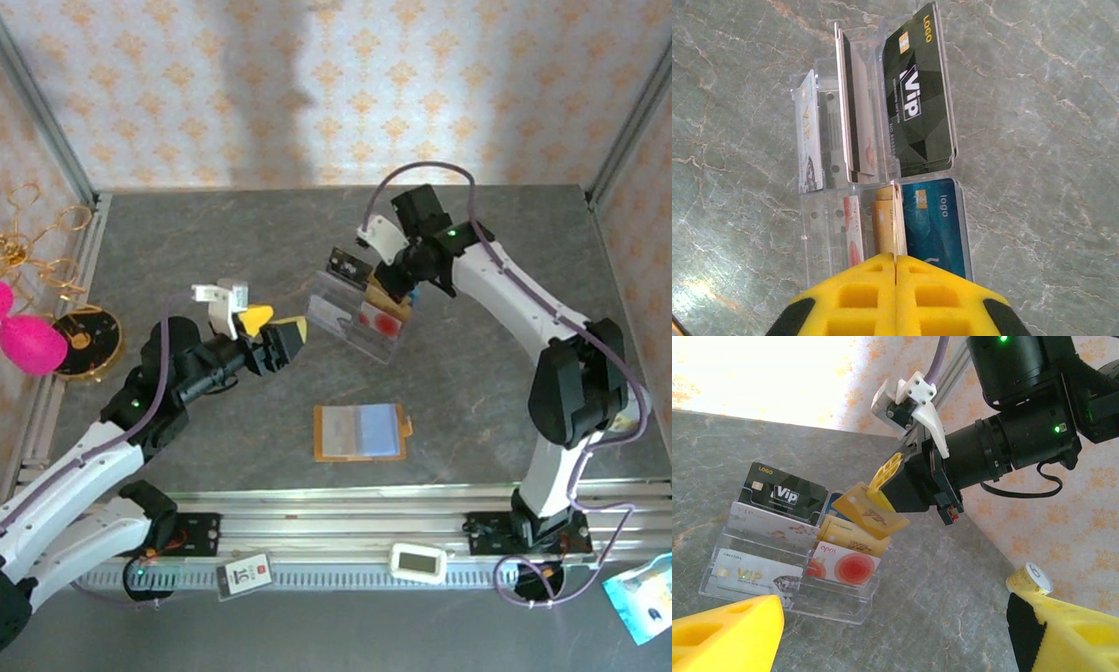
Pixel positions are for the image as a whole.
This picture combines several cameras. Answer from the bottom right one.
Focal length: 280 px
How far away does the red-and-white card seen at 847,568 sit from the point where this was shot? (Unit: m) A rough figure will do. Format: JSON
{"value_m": 0.36}
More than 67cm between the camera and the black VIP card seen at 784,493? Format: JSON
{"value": false}
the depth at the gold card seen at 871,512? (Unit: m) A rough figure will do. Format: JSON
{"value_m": 0.32}
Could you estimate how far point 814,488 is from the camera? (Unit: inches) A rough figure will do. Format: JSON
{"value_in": 14}
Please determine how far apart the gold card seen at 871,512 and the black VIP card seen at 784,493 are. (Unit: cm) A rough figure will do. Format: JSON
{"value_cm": 11}
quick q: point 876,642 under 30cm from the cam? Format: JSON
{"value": false}
